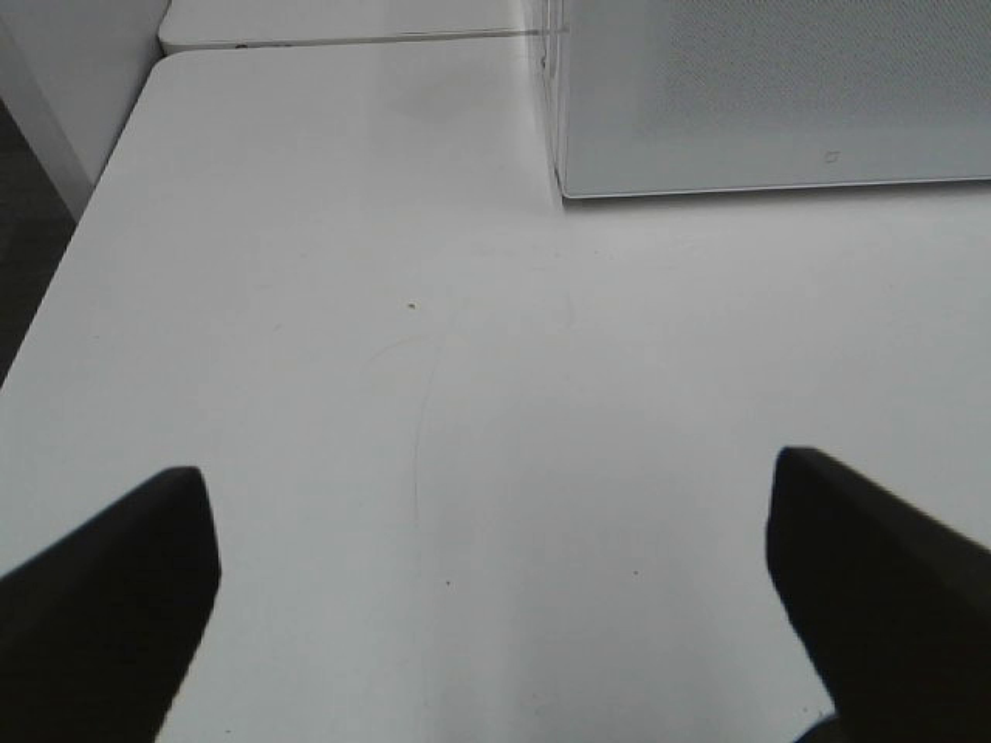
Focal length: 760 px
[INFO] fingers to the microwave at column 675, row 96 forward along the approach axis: 0.39 meters
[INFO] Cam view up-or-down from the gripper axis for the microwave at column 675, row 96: Up
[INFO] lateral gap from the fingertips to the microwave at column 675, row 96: Right by 0.12 meters
